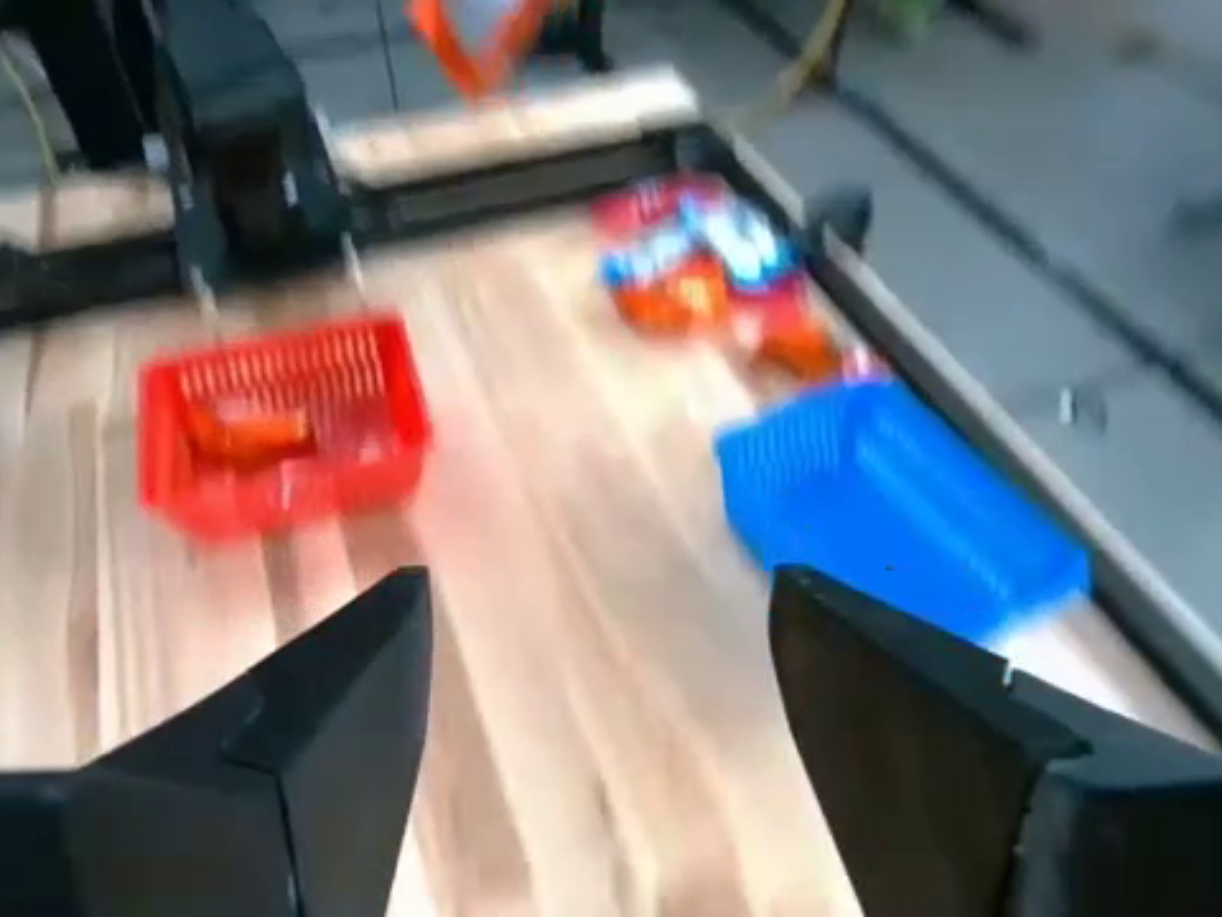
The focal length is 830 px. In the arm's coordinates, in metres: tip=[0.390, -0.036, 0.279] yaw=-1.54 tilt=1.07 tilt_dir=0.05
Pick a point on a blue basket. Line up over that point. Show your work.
Blue basket: pixel (866, 497)
Where the gripper would land: below the picture
Gap right in the picture ≈ 0.168 m
Gap up in the picture ≈ 0.236 m
Picture right, in the arm's axes = (cos(yaw), sin(yaw)) = (cos(-1.54), sin(-1.54)) = (0.031, -1.000)
Picture up, in the arm's axes = (-sin(yaw), cos(yaw)) = (1.000, 0.031)
Move = gap right * picture right + gap up * picture up = 0.168 * (0.031, -1.000) + 0.236 * (1.000, 0.031) = (0.241, -0.161) m
Goal = tip + move = (0.390, -0.036) + (0.241, -0.161) = (0.631, -0.197) m
Distance to move = sqrt(0.241^2 + (-0.161)^2) = 0.290 m
Lined up before moving (within 0.02 m)? 0.290 >= 0.02, so no
